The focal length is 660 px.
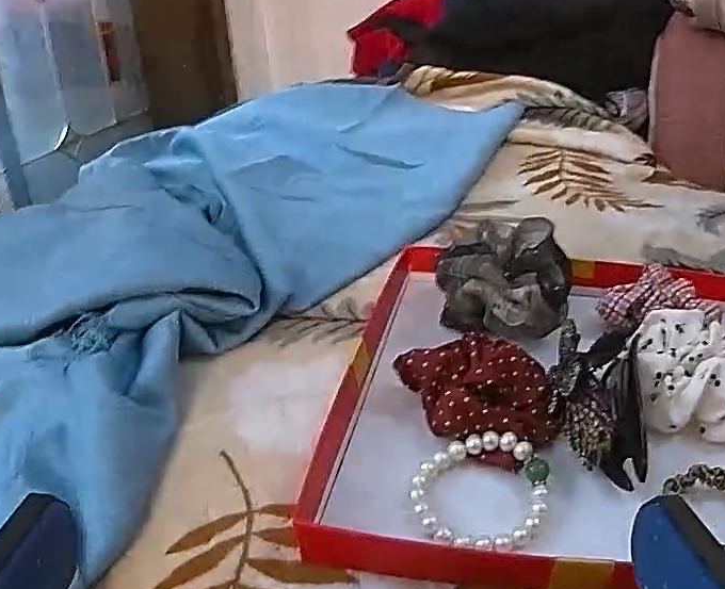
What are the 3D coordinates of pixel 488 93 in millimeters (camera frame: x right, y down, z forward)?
(163, -260, 809)

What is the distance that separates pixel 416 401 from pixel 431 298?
4.29 inches

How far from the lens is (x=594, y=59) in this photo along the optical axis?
2.650 feet

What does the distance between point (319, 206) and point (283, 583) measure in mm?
367

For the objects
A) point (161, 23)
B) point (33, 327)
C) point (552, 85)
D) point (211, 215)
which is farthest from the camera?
point (161, 23)

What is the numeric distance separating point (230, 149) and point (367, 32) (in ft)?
1.716

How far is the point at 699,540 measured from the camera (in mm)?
89

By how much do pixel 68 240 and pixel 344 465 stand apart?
0.311 meters

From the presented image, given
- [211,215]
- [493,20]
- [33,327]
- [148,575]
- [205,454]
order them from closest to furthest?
[148,575] < [205,454] < [33,327] < [211,215] < [493,20]

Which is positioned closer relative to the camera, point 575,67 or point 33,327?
point 33,327

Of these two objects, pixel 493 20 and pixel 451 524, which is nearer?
pixel 451 524

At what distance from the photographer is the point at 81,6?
97.1cm

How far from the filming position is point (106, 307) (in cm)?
39.2

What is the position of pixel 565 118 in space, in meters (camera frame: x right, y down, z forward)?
(0.249, -0.217, 0.759)

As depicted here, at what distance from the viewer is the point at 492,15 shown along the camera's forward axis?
889mm

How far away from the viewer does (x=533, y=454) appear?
0.998 feet

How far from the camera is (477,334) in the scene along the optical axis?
364 millimetres

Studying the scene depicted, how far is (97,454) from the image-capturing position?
308 millimetres

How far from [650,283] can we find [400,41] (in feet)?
2.298

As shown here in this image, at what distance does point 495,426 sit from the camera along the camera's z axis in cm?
31.5

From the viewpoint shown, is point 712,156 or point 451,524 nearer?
point 451,524

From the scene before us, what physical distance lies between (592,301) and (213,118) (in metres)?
0.582

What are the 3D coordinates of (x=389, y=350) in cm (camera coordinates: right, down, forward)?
(1.7, 3.5, 40.8)
